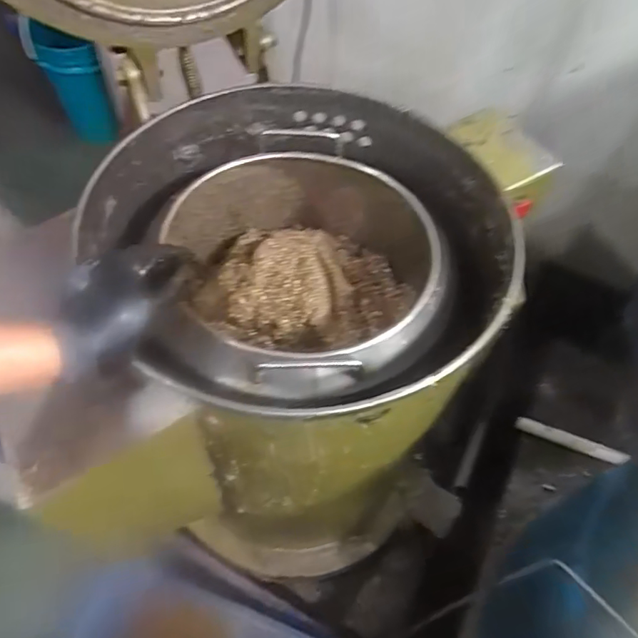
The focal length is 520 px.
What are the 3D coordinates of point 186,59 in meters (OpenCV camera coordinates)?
(-0.177, -0.346, 0.689)

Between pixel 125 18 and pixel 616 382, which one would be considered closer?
pixel 125 18

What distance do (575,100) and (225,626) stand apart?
1.27m

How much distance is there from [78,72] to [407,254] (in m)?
1.26

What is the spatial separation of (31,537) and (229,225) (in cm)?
85.4

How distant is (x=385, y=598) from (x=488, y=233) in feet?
2.31

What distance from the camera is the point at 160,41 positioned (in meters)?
0.61

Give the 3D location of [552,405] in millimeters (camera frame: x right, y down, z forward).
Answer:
(433, 161, 959)

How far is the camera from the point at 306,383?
0.53m

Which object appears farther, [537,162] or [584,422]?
[584,422]

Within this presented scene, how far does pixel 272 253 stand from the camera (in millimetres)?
724

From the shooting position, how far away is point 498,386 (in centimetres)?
113.5

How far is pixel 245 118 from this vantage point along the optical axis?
72.2 cm

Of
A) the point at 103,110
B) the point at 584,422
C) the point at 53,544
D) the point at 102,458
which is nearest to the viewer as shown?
the point at 102,458

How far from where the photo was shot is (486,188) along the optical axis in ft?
2.07

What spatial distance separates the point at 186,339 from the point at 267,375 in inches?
3.53

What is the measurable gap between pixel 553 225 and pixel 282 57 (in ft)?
2.30

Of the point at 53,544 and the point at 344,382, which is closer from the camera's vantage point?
the point at 344,382

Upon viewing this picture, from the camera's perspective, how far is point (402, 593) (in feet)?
3.09

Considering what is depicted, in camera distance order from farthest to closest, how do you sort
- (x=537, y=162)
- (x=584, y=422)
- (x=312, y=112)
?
1. (x=584, y=422)
2. (x=312, y=112)
3. (x=537, y=162)

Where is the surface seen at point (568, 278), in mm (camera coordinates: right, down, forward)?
(591, -96, 1224)

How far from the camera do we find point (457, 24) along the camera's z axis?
136.4cm

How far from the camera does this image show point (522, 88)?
1.05 metres
